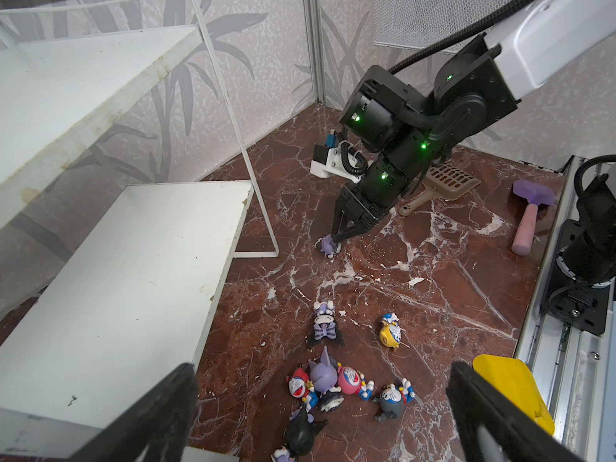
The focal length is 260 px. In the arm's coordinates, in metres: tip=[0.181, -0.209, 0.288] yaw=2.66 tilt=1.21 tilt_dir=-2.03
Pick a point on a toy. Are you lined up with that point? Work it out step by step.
Toy: pixel (391, 329)
Where the gripper would land if lowered straight down: (338, 453)
Gap right in the picture ≈ 0.080 m
Gap up in the picture ≈ 0.121 m
Picture right, in the arm's axes = (cos(yaw), sin(yaw)) = (cos(2.66), sin(2.66)) = (-0.886, 0.463)
Picture up, in the arm's axes = (-sin(yaw), cos(yaw)) = (-0.463, -0.886)
Move = gap right × picture right + gap up × picture up = 0.080 × (-0.886, 0.463) + 0.121 × (-0.463, -0.886) = (-0.127, -0.070) m
Target = tip + move = (0.181, -0.209) + (-0.127, -0.070) = (0.054, -0.279) m
Length of the move = √((-0.127)² + (-0.070)²) = 0.145 m
Lined up (within 0.02 m)? 0.145 ≥ 0.02, so no
